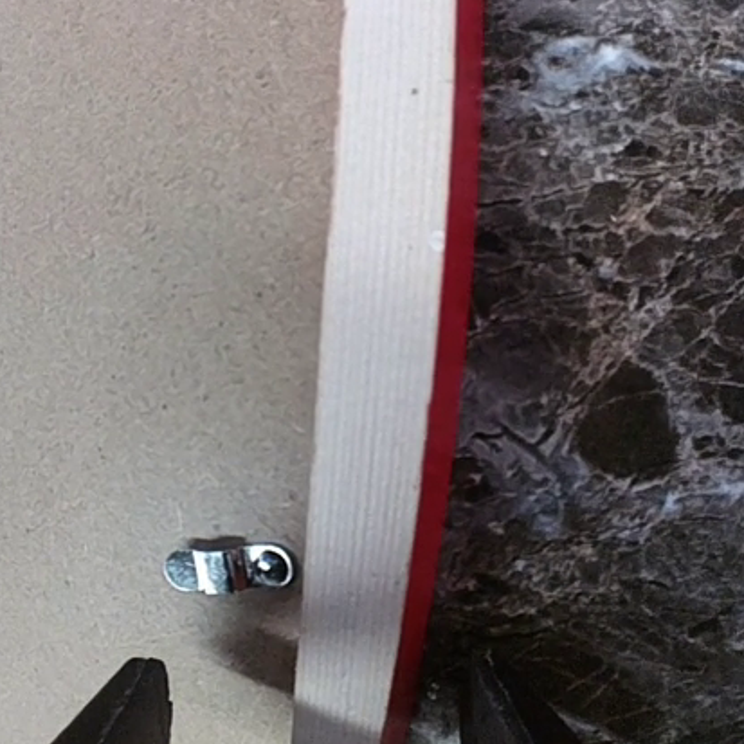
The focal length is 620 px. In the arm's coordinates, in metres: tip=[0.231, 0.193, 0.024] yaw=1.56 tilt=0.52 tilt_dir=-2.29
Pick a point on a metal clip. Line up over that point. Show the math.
Metal clip: pixel (224, 564)
Going straight down, the gripper lands at: (315, 688)
Error right in the picture ≈ -0.017 m
Error up in the picture ≈ 0.020 m
Picture right, in the arm's axes = (cos(yaw), sin(yaw)) = (cos(1.56), sin(1.56)) = (0.011, 1.000)
Picture up, in the arm's axes = (-sin(yaw), cos(yaw)) = (-1.000, 0.011)
Move = error right × picture right + error up × picture up = -0.017 × (0.011, 1.000) + 0.020 × (-1.000, 0.011) = (-0.020, -0.017) m
New position = tip + move = (0.231, 0.193) + (-0.020, -0.017) = (0.211, 0.176) m
Length of the move = √((-0.020)² + (-0.017)²) = 0.026 m
Lined up before moving (within 0.02 m)? 0.026 ≥ 0.02, so no
